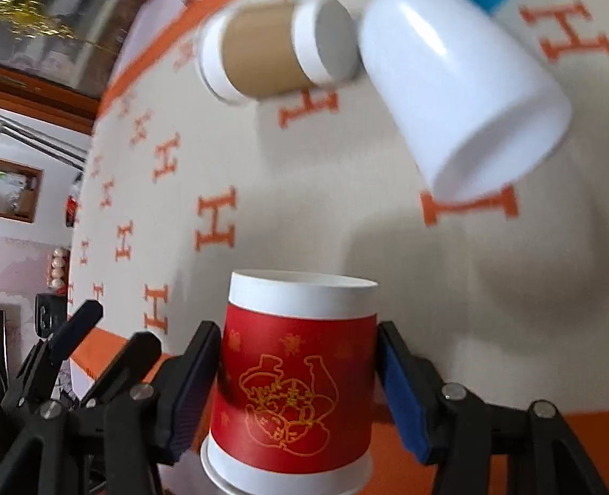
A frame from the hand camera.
Q: If I'm looking through this camera, how far away is pixel column 128, row 307, in millimeters?
A: 307
Q: Say how far pixel column 306, row 304 is from the red paper cup at column 293, row 394. [millimeters]
A: 27
Q: If you measured straight from pixel column 291, row 335 to pixel column 43, row 272 with a ruler, what would you get, in millimeters?
A: 1728
Q: What's the depth to the red paper cup at column 293, row 394, in millimeters?
A: 88
Q: How far does the camera sit from pixel column 291, row 335, in millimeters?
A: 90
Q: whats closer to the camera pixel column 463, row 66 or pixel column 434, row 298
A: pixel column 463, row 66
